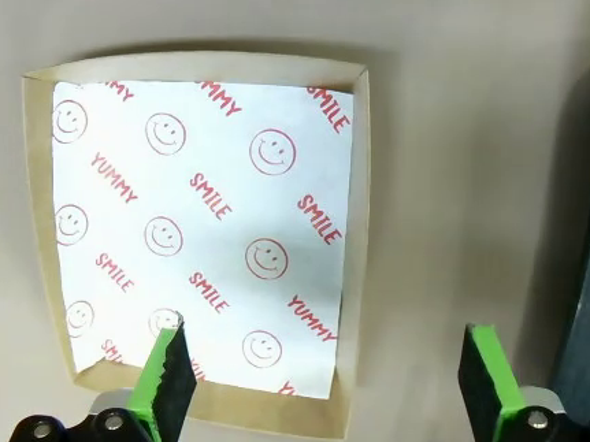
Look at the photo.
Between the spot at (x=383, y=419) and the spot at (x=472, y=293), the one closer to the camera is the spot at (x=472, y=293).
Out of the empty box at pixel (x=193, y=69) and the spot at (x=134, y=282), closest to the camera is the empty box at pixel (x=193, y=69).
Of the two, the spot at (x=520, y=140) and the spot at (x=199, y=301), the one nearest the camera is the spot at (x=520, y=140).
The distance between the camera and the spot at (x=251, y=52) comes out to 7 inches.
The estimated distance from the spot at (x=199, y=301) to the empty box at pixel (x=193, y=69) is 4 inches.
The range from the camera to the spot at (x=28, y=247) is 9 inches.
